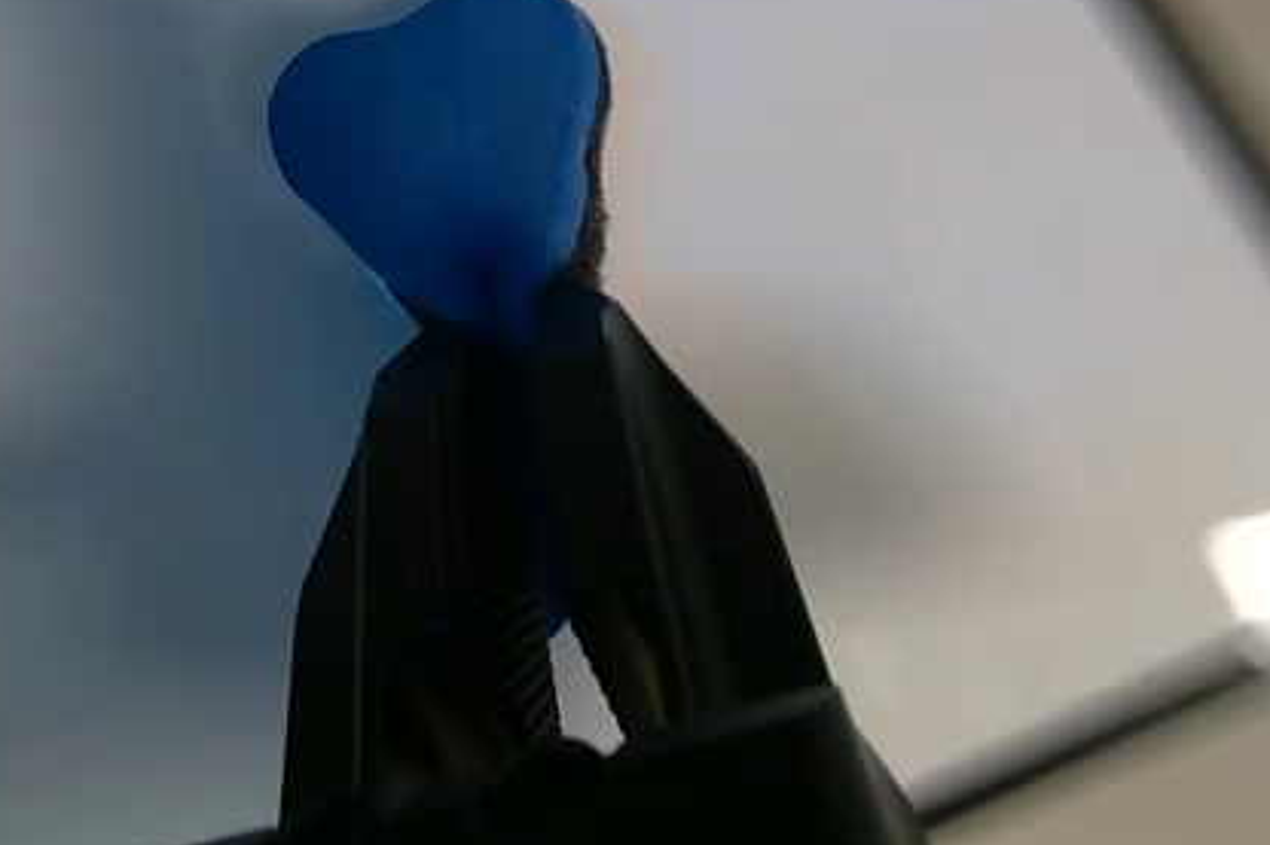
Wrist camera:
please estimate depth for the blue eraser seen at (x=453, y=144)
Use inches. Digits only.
5.4
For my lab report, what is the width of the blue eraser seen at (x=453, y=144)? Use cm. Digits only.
3.7
